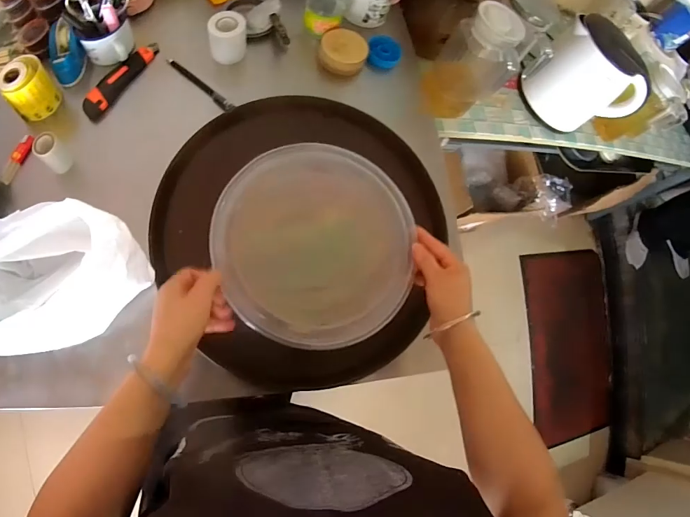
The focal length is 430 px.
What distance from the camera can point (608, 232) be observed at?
146.8cm

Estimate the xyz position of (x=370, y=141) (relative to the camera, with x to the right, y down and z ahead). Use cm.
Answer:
(3.9, -16.3, 58.4)

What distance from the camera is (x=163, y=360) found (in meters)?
0.342

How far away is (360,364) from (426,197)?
0.820ft

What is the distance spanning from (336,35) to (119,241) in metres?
0.449

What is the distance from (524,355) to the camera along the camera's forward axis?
1.446 meters

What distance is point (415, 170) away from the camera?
1.966ft

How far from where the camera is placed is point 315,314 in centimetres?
47.3

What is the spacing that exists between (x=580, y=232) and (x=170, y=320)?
1667mm

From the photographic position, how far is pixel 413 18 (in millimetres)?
690

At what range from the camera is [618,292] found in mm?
1487

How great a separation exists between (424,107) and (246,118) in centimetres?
28.3

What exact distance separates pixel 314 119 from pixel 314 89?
0.127m

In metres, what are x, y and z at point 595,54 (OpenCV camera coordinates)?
(0.430, -0.342, 0.572)

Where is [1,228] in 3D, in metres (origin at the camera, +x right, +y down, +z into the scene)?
(-0.377, -0.043, 0.367)

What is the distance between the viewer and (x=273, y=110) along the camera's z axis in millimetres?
558

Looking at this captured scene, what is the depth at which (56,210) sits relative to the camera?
14.78 inches
